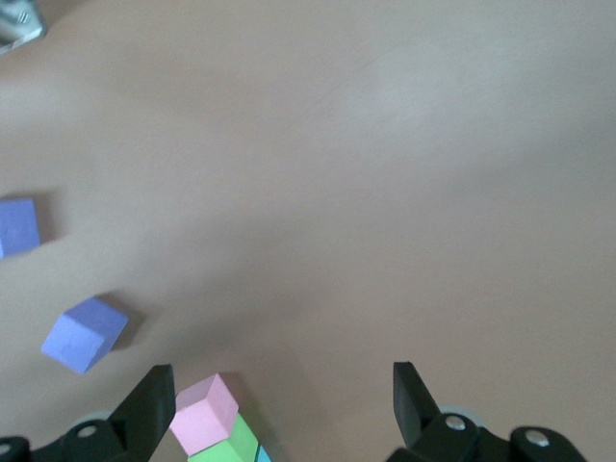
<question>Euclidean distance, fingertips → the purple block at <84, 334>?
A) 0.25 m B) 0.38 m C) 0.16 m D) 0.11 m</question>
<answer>B</answer>
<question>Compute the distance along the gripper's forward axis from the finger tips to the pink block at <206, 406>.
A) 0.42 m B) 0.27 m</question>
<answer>B</answer>
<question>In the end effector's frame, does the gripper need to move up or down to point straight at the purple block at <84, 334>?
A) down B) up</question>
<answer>A</answer>
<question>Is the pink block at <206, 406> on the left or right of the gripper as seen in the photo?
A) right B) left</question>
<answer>B</answer>
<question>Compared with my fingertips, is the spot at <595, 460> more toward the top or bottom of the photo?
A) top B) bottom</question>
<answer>B</answer>
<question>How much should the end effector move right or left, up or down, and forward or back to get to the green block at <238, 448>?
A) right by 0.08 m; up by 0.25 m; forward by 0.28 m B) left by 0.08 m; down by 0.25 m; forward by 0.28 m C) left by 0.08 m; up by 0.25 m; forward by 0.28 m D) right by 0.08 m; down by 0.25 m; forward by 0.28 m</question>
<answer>B</answer>
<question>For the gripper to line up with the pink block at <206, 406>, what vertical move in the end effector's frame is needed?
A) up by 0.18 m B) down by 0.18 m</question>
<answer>B</answer>
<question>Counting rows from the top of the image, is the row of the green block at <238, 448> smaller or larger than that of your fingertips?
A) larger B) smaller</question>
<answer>A</answer>
